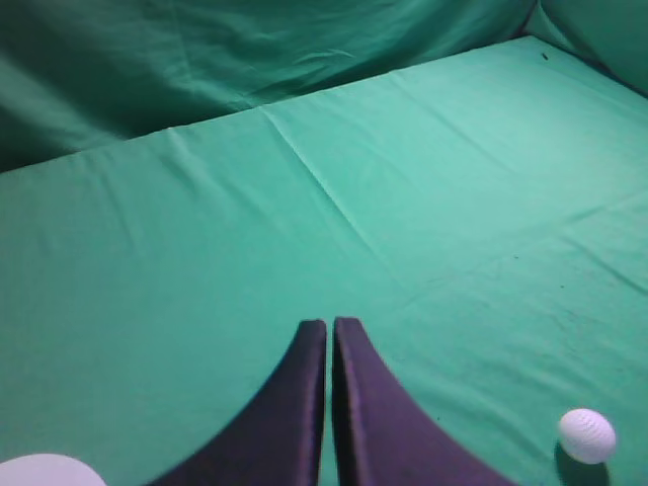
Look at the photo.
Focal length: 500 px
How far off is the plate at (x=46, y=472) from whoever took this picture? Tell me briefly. About 0.344 metres from the camera.
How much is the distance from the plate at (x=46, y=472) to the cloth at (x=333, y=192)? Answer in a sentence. It comes to 0.339 metres.
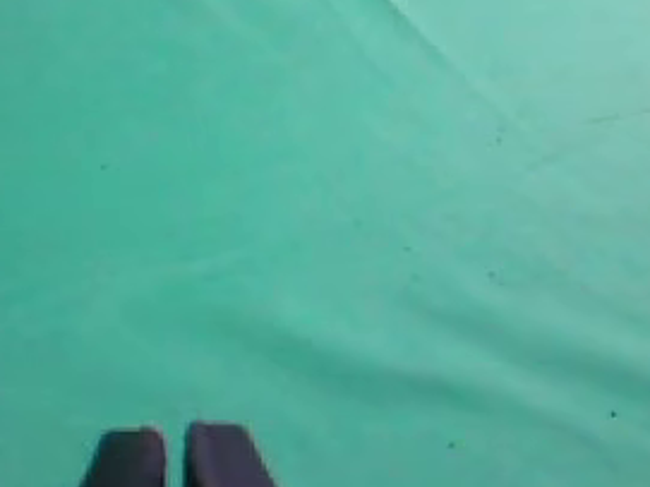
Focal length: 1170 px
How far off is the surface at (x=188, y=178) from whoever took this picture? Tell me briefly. About 0.417 metres from the camera.
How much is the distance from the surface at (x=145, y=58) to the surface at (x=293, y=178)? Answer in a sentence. It comes to 0.084 metres.
